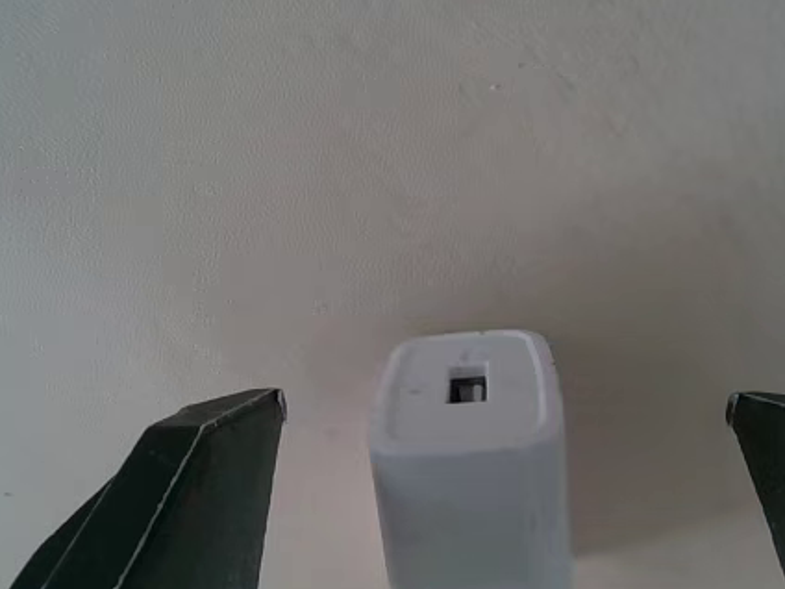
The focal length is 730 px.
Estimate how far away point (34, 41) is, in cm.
10.6
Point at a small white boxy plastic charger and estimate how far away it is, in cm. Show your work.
Location: (465, 432)
Edges: (386, 555), (569, 543)
Size in the image = √((569 - 386)² + (555 - 543)²) = 183 px
Actual size ≈ 2.2 cm
Distance = focal length · actual size / size in the image = 730 · 2.2 / 183 = 8.8 cm
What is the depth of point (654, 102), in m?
0.101
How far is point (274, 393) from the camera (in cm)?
9.8
